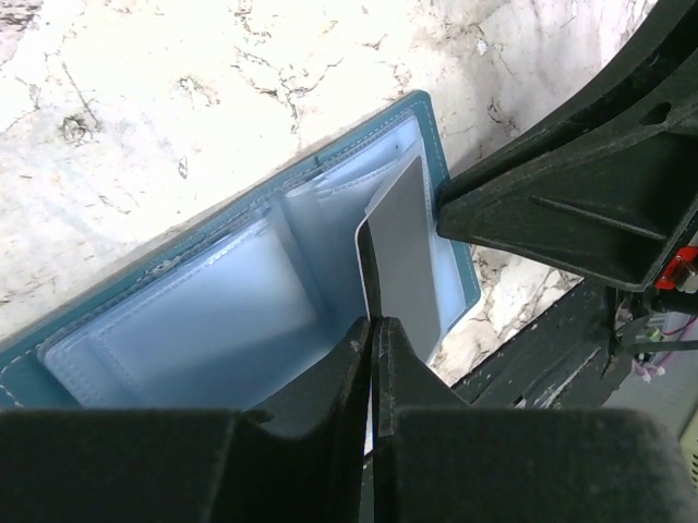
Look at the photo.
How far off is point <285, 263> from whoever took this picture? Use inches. 6.1 in, roughly.
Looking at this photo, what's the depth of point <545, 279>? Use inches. Maybe 10.7 in.
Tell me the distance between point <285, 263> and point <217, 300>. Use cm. roughly 2.4 cm
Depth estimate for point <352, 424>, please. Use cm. That's 8.8 cm.
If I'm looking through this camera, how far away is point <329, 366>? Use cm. It's 10.0 cm away.
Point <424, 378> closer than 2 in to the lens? nope
